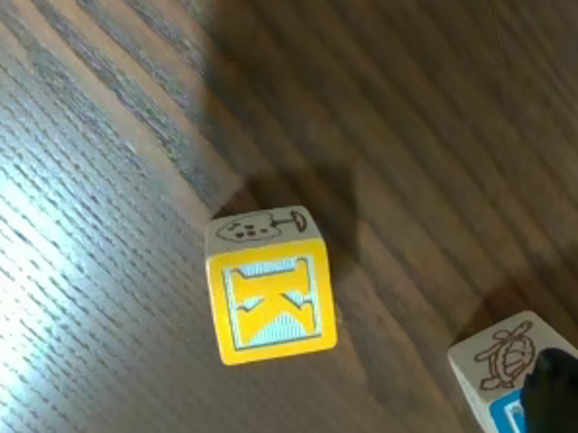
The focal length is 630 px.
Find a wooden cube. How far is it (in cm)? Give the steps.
Position in the image: (268, 268)
Endpoints: (259, 213), (279, 355)
Size in the image = √((279 - 259)² + (355 - 213)²) = 143 px
Physical size ≈ 3.8 cm
Depth = focal length × physical size / size in the image = 630 × 3.8 / 143 = 16.7 cm
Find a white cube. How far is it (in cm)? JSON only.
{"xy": [491, 358], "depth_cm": 18.3}
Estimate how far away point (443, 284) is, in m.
0.191
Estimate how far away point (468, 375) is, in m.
0.182
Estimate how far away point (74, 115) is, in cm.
17.3
